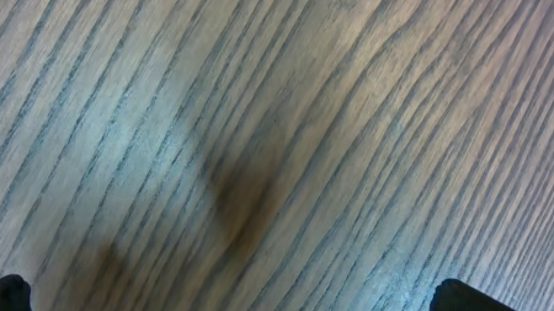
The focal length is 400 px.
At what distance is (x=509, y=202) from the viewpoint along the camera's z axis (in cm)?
16.5

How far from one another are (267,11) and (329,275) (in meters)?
0.102

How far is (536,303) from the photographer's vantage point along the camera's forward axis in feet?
0.548

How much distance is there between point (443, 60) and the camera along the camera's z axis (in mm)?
160

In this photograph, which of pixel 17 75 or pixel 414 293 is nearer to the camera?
pixel 17 75

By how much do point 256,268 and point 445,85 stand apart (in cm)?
10.1

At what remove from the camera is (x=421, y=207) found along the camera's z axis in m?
0.159

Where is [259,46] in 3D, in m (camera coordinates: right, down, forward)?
(-0.007, -0.041, 0.148)

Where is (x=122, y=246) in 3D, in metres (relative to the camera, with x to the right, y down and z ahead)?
(-0.056, 0.033, 0.139)

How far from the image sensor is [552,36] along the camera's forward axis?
0.168 metres

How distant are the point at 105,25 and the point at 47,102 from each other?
0.114ft

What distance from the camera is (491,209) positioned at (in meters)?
0.164

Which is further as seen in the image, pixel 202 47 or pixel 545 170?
pixel 545 170

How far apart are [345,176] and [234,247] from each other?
0.049 m

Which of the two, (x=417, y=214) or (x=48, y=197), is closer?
(x=48, y=197)

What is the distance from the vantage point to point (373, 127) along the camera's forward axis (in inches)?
6.12

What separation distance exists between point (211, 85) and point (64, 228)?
7.3cm

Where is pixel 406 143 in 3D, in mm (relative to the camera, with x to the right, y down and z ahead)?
(49, -5, 158)

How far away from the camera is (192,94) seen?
0.144 m

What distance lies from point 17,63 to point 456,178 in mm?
169

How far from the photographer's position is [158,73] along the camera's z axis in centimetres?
14.2
